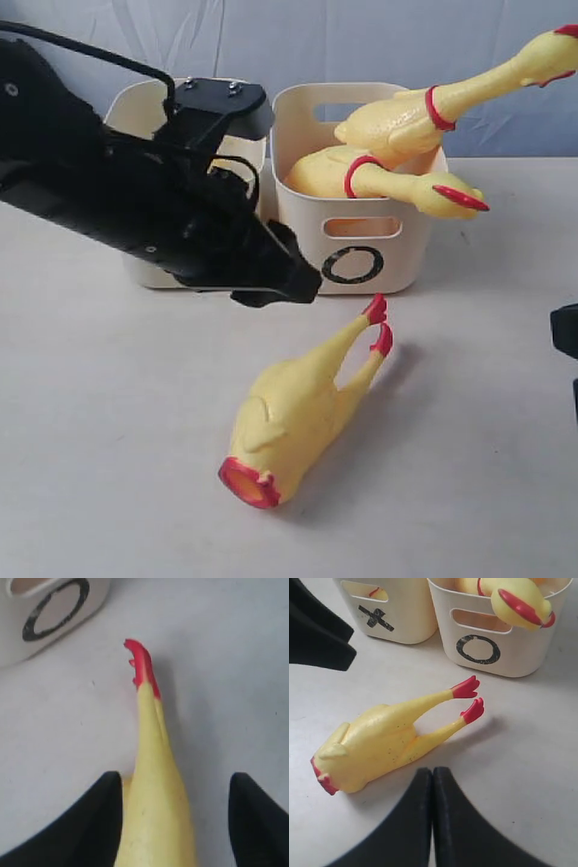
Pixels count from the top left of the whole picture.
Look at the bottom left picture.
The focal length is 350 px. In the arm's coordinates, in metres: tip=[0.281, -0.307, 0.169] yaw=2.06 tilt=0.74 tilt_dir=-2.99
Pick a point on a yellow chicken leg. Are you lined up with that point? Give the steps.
Yellow chicken leg: at (158, 797)
Going straight down, the gripper lands at: (110, 813)
Offset right in the image: about 0.019 m
Offset up in the image: about 0.007 m
Image right, in the arm's axes = (cos(yaw), sin(yaw)) = (cos(2.06), sin(2.06)) = (-0.470, 0.883)
Image up, in the arm's axes = (-sin(yaw), cos(yaw)) = (-0.883, -0.470)
Move = offset right * image right + offset up * image up = 0.019 * (-0.470, 0.883) + 0.007 * (-0.883, -0.470) = (-0.015, 0.013) m
Target = tip + move = (0.281, -0.307) + (-0.015, 0.013) = (0.266, -0.294) m
Length of the move = sqrt((-0.015)^2 + 0.013^2) = 0.01985 m
Lined up (within 0.02 m)? 0.01985 < 0.02, so yes
